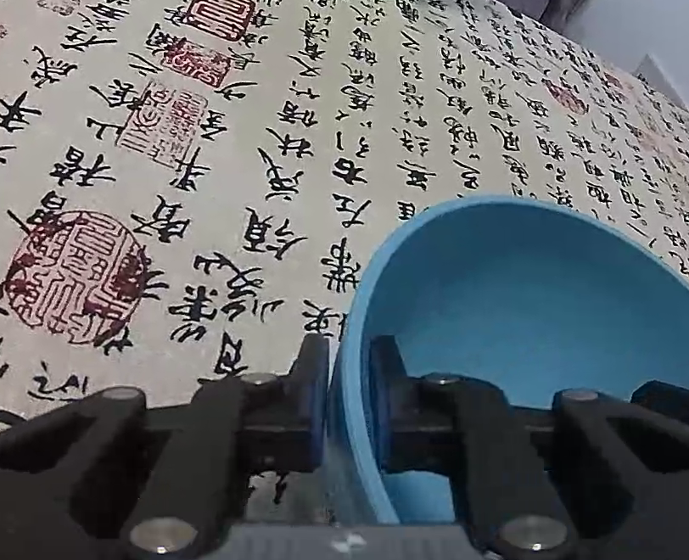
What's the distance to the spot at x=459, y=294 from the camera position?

7.5 in

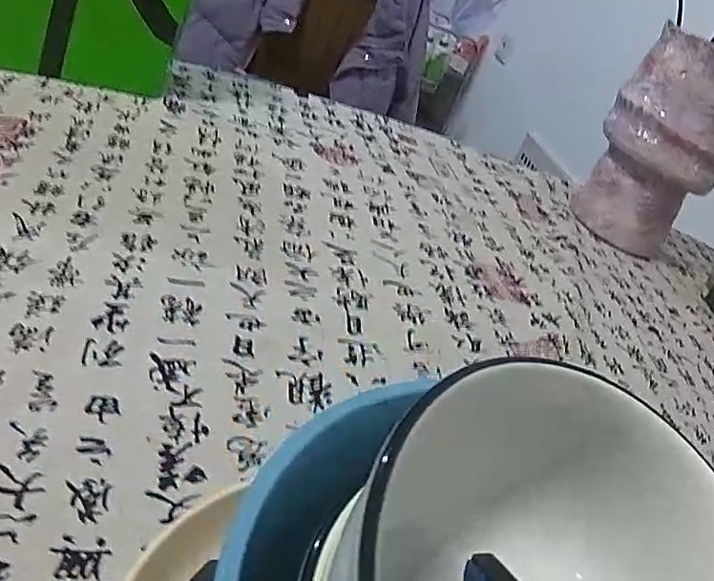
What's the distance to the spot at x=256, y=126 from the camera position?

24.9 in

